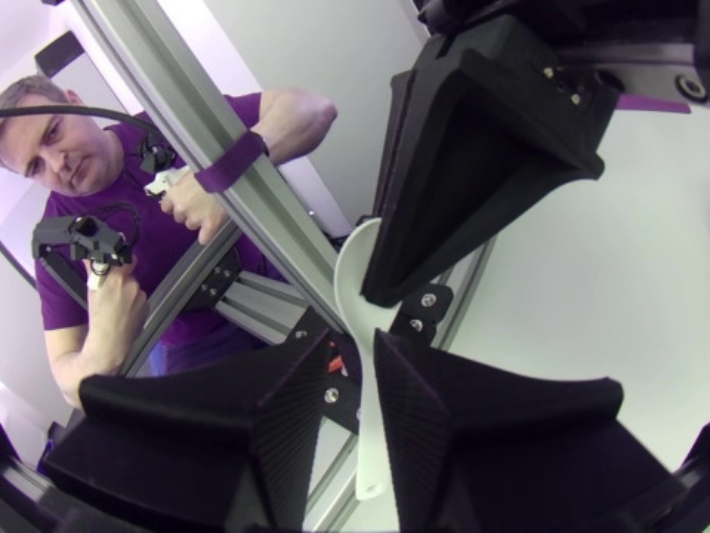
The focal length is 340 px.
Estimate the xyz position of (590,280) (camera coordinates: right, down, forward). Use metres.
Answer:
(0.237, 0.017, 0.279)

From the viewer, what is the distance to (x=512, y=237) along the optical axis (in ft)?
1.210

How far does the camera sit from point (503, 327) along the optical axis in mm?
303

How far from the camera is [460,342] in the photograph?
31.6cm

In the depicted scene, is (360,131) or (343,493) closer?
(343,493)

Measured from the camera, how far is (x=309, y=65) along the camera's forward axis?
106.3 cm

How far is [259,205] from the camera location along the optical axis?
0.570 ft

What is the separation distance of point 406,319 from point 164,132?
0.242 meters

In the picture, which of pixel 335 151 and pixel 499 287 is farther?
pixel 335 151

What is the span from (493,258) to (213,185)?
1.019 ft

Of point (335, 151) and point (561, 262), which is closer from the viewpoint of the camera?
point (561, 262)

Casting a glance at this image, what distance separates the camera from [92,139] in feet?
1.330

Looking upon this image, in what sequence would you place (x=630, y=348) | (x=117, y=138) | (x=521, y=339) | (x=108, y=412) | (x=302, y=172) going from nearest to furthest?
(x=108, y=412) → (x=630, y=348) → (x=521, y=339) → (x=117, y=138) → (x=302, y=172)

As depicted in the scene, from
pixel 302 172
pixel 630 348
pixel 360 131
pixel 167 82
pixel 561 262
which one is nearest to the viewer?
pixel 167 82

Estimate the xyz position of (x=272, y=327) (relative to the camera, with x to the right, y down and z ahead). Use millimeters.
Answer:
(-100, 76, 400)

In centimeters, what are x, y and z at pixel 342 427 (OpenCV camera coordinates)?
(-1.1, 13.8, 26.6)

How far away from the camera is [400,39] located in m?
1.027

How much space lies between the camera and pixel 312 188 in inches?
60.73

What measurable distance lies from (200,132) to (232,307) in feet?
1.229

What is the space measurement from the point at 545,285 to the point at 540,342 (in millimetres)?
67

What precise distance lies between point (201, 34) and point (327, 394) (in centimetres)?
135.6

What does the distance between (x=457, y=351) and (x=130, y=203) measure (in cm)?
59.1

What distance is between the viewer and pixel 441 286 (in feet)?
1.034
